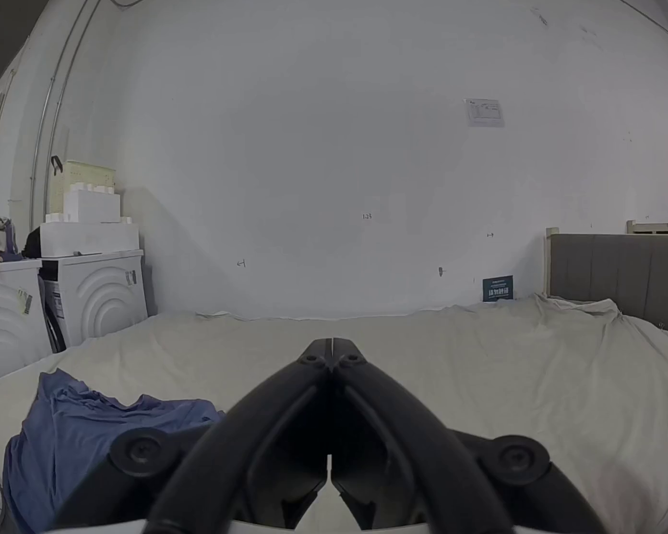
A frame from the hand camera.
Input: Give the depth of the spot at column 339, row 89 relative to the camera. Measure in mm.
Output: About 1170mm from the camera.
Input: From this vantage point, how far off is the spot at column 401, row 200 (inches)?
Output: About 48.2in from the camera.
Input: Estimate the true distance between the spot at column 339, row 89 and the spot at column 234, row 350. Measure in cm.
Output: roughly 127.0cm
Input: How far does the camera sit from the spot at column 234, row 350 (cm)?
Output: Maybe 86.8cm.
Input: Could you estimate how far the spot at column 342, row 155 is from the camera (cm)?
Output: I'd estimate 121.9cm.
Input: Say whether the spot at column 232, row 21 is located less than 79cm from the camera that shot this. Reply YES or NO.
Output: NO.
